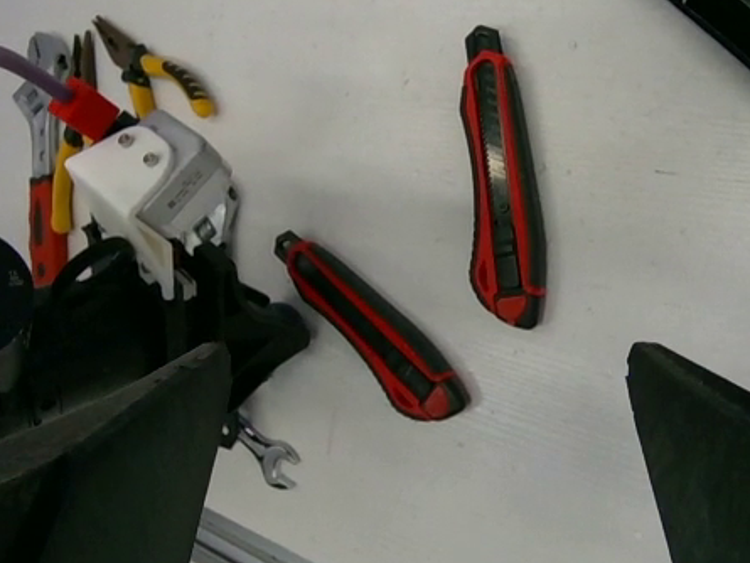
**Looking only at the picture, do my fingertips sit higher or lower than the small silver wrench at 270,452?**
higher

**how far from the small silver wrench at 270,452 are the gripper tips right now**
32.3 cm

